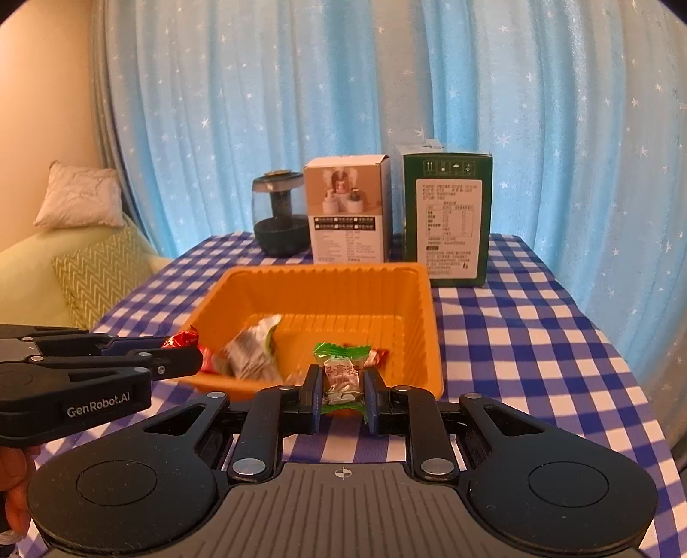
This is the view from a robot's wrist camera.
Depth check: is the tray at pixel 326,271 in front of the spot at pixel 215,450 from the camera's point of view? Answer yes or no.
no
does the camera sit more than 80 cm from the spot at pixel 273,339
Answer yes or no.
no
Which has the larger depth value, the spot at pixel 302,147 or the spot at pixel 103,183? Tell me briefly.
Probably the spot at pixel 103,183.
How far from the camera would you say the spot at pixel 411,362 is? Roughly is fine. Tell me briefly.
About 32 cm from the camera.
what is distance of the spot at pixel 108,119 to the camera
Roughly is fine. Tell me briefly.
103 cm or so.
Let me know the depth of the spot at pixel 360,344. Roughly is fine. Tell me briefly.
Around 38 cm.
